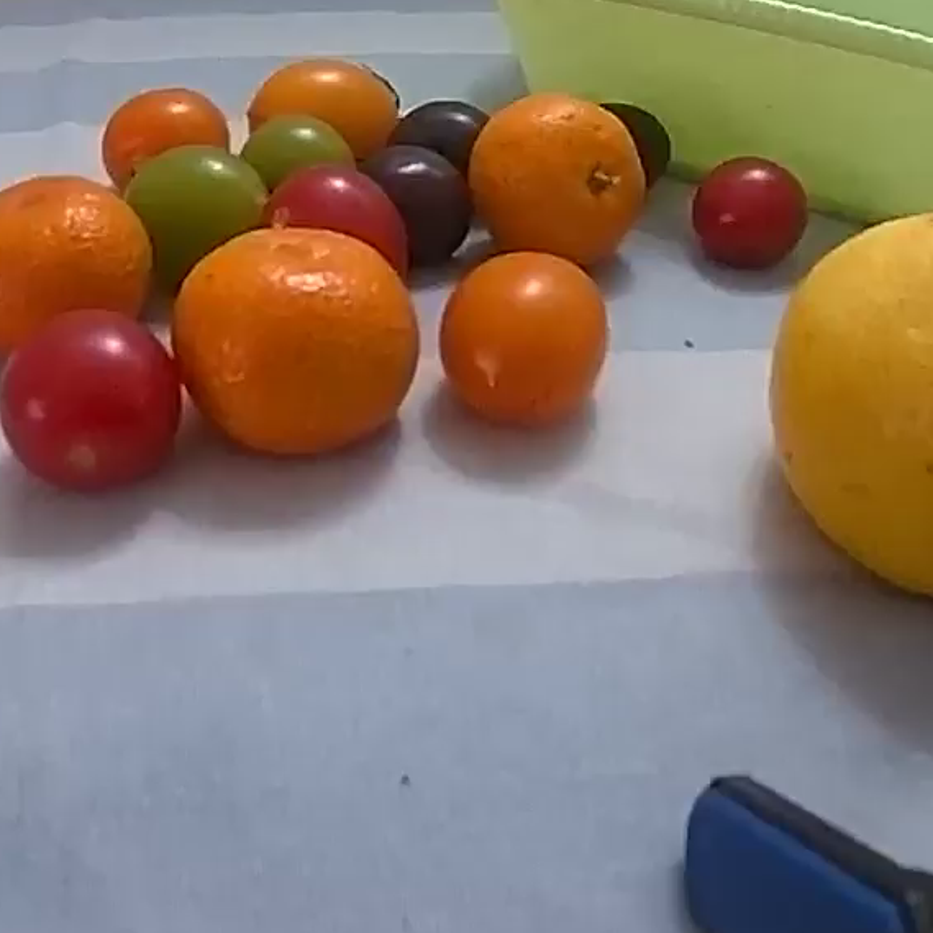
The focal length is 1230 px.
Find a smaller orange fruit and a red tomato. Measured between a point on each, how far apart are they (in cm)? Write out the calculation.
Smaller orange fruit: pixel (522, 338), depth ≈ 20.5 cm
Red tomato: pixel (86, 391), depth ≈ 18.9 cm
Difference across the image ≈ 7.2 cm
Depth difference = 20.5 - 18.9 = 1.6 cm
Total distance = √(difference across the image² + depth difference²) = √(7.2² + 1.6²) = 7.4 cm
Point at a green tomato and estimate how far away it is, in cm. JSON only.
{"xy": [194, 197], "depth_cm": 23.7}
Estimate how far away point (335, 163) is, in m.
0.256
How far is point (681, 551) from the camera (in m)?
0.192
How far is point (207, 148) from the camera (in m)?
0.247
